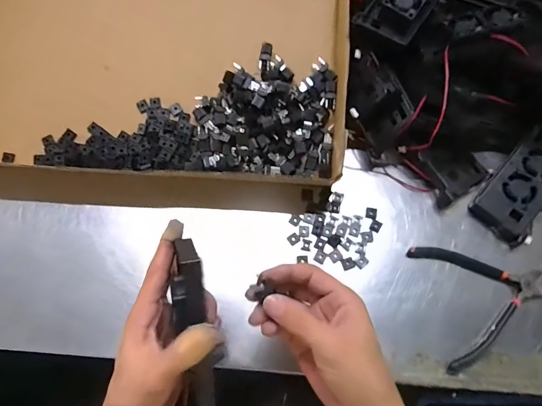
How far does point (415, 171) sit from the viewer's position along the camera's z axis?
17.69 inches

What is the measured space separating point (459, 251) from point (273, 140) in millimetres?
246

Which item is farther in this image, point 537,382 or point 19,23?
point 19,23

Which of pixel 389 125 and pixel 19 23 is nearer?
pixel 389 125

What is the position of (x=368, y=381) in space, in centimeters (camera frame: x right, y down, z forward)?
(7.0, 12.8, 25.7)

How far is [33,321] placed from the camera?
40.3 centimetres

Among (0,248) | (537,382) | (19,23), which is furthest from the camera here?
(19,23)

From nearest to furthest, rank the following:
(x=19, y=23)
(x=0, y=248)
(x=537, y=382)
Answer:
(x=537, y=382), (x=0, y=248), (x=19, y=23)

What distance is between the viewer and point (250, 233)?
429 mm

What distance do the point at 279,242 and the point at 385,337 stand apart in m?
0.151

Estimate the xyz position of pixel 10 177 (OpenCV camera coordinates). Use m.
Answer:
(-0.308, -0.029, 0.437)

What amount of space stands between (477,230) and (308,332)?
0.873 feet

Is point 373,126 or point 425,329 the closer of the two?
point 425,329

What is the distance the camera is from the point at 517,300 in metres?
0.379

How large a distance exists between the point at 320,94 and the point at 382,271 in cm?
22.2

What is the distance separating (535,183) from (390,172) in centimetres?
16.0

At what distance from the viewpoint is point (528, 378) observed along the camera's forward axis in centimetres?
35.7

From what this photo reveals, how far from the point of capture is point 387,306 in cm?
38.5

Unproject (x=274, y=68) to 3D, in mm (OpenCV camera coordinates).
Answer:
(4, -164, 454)

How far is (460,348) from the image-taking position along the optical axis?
14.29 inches

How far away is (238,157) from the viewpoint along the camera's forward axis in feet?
1.399

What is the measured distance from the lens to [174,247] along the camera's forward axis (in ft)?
0.986

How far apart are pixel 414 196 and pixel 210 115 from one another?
0.868ft
